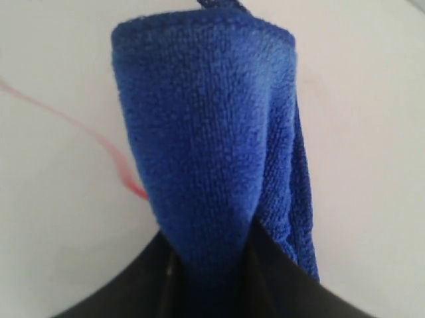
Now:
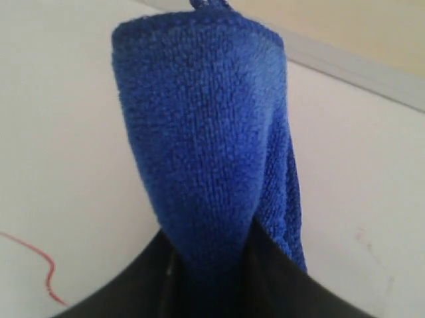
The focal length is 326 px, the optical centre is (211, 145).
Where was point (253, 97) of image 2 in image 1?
moved
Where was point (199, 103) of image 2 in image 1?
moved
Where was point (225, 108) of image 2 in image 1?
moved
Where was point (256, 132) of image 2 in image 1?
moved
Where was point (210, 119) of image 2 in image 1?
moved
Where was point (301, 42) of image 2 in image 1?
out of view
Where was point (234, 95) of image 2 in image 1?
moved
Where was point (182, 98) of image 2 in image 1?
moved
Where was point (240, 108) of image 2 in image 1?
moved
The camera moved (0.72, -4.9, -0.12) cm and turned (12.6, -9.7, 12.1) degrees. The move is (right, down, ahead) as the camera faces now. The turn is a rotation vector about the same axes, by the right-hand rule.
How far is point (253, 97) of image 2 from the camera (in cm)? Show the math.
Same point in image 1: it moved, so can't triangulate
Depth ≈ 8.1 cm
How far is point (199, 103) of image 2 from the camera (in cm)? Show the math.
Same point in image 1: it moved, so can't triangulate
Depth ≈ 7.5 cm
